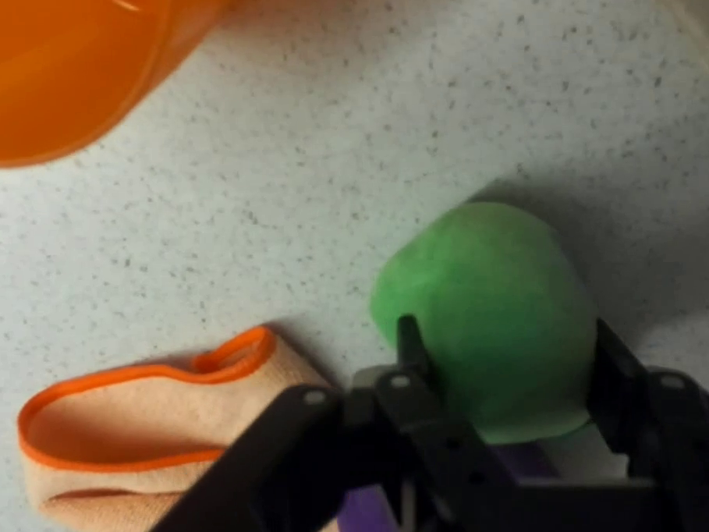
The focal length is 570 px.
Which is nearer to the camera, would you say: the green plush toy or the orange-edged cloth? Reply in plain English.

That's the green plush toy.

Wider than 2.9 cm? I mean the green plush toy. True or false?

True

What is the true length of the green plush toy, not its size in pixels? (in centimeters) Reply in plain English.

About 6.8 cm.

